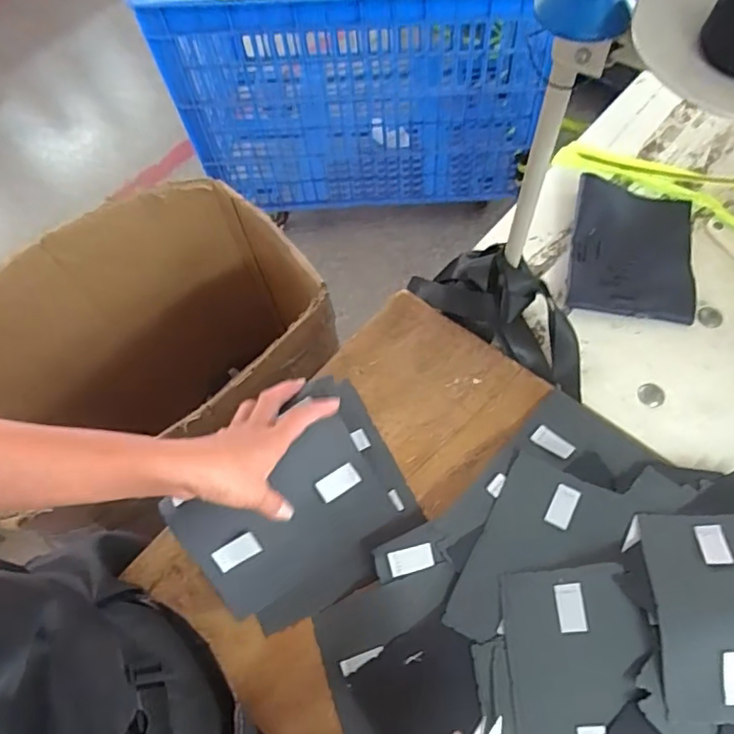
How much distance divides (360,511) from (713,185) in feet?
1.763

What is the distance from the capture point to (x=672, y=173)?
0.671 m

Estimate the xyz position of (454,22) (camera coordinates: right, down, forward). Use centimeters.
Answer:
(17.5, -63.9, 118.6)

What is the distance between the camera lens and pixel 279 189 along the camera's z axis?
1.701m

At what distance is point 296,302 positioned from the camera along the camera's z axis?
1.071 metres

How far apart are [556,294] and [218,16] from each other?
999 mm

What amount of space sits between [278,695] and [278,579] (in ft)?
0.299

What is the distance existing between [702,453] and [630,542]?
0.125 metres

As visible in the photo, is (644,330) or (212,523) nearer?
(212,523)

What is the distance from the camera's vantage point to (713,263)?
609mm

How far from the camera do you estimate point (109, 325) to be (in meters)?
1.149

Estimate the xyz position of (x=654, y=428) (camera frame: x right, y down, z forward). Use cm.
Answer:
(27.6, 6.2, 52.1)

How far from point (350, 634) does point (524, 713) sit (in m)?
0.147

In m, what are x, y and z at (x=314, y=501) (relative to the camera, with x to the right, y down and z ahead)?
(-0.044, 0.122, 0.486)

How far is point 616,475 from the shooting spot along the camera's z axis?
0.481 metres

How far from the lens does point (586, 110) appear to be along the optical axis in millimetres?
782

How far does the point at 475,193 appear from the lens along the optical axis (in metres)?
1.613

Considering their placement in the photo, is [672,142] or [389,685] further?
[672,142]

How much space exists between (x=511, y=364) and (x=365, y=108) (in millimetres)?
1137

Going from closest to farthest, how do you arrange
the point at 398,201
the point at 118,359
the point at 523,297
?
1. the point at 523,297
2. the point at 118,359
3. the point at 398,201

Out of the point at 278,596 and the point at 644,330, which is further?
the point at 644,330

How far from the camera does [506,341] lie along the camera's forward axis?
1.878 ft

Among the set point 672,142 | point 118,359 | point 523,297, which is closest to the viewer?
point 523,297
